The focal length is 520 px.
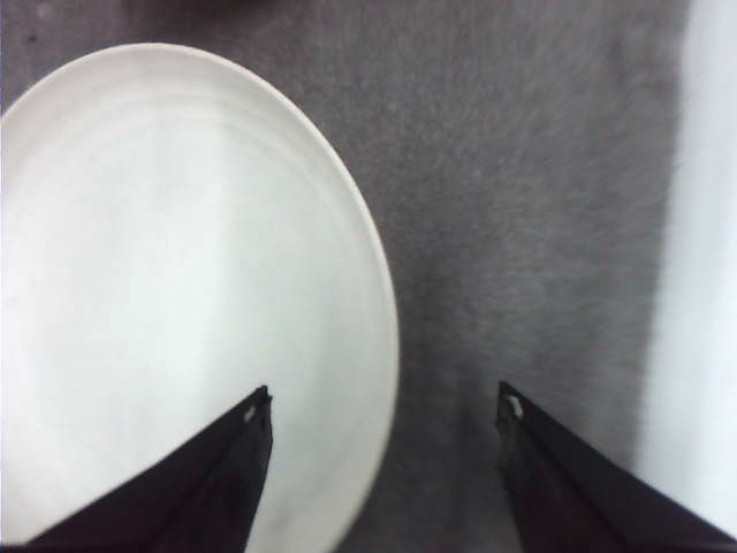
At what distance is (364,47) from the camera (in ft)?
0.590

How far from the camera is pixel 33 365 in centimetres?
22.3

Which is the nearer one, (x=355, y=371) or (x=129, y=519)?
(x=129, y=519)

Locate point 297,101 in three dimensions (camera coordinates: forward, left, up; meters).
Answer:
(0.189, 0.031, 0.063)

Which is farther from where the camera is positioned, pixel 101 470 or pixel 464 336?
pixel 101 470

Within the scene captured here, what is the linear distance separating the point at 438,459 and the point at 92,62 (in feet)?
0.625

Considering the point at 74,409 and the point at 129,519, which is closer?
the point at 129,519

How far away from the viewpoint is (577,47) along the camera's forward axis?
15.7cm

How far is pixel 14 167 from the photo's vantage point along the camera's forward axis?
0.211 metres

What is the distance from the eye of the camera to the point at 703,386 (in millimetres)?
149

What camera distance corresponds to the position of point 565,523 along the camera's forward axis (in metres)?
0.086

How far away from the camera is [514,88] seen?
0.163m

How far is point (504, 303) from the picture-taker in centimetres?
16.6

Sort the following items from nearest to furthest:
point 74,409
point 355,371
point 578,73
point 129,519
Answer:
point 129,519
point 578,73
point 355,371
point 74,409

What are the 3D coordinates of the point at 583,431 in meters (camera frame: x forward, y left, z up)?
(0.159, -0.060, -0.047)

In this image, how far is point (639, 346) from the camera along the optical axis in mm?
154

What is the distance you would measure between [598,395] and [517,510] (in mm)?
62

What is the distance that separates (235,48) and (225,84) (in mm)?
17

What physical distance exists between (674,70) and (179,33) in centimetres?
17.5

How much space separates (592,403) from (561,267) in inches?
1.65

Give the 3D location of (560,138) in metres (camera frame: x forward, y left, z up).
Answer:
(0.159, -0.054, 0.042)

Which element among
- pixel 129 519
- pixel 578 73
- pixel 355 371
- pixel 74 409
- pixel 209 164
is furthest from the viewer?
pixel 74 409

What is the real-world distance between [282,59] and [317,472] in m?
0.149
